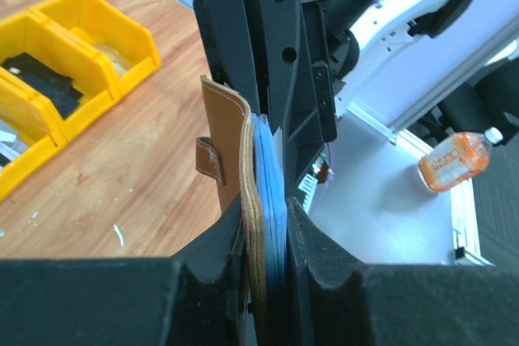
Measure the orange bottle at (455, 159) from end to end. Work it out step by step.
Physical span ≈ 19.9 cm
Endpoints: (422, 177), (502, 135)
Apparent span = √((502 − 422)² + (177 − 135)²) = 90 px
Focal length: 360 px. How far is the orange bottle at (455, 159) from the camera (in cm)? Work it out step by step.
Distance = focal length × physical span ÷ apparent span = 360 × 19.9 ÷ 90 = 79.6 cm
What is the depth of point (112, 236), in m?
0.484
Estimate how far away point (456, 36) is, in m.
0.773
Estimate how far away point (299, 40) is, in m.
0.181
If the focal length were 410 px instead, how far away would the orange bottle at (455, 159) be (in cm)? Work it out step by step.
Distance = focal length × physical span ÷ apparent span = 410 × 19.9 ÷ 90 = 90.7 cm
